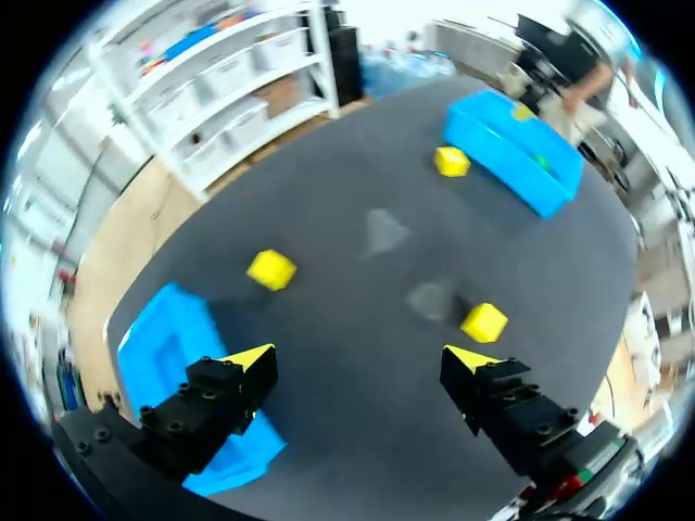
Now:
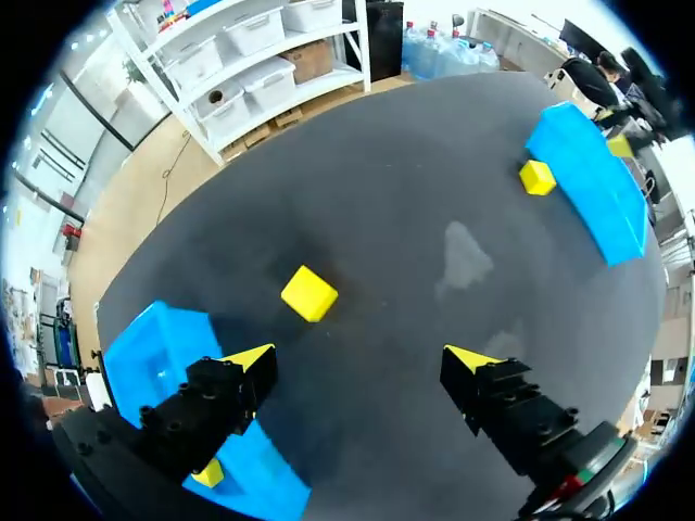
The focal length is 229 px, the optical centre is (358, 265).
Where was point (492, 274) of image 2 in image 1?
[411, 240]
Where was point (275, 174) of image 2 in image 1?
[247, 197]
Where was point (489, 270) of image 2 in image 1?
[407, 238]
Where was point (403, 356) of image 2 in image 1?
[343, 309]
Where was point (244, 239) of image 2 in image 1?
[228, 244]
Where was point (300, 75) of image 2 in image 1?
[271, 110]
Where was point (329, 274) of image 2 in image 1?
[286, 258]
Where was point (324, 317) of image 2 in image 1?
[288, 285]
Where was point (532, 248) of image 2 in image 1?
[450, 216]
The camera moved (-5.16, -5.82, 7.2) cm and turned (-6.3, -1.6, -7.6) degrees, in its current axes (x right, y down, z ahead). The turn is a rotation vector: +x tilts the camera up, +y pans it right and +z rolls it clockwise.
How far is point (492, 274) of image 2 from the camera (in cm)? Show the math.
Match in image 1: (411, 240)
Lens distortion: too large to triangulate
Depth by eye ≈ 19.1 cm
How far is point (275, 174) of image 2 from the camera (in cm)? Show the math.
Match in image 1: (247, 197)
Lens distortion: too large to triangulate
Depth by eye ≈ 23.5 cm
